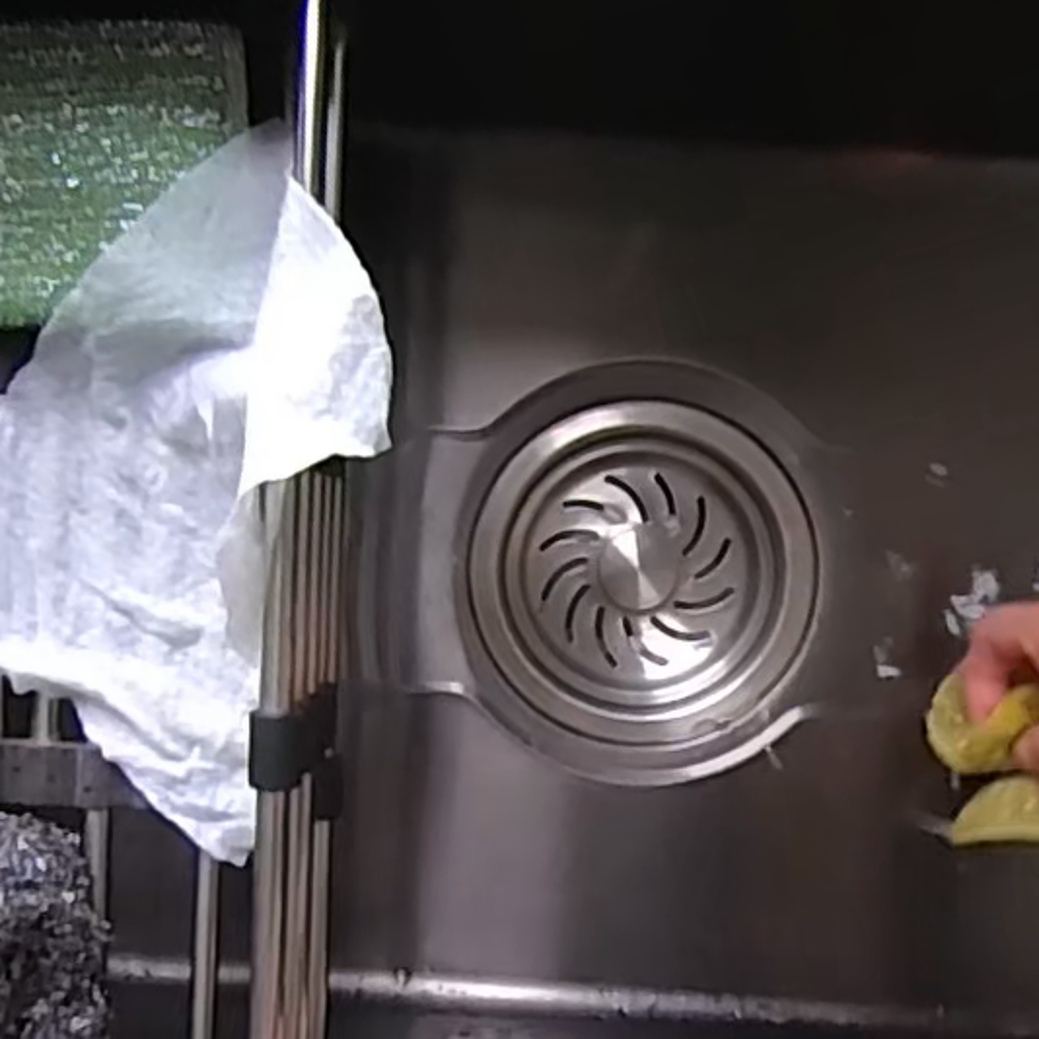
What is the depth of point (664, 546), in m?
0.46
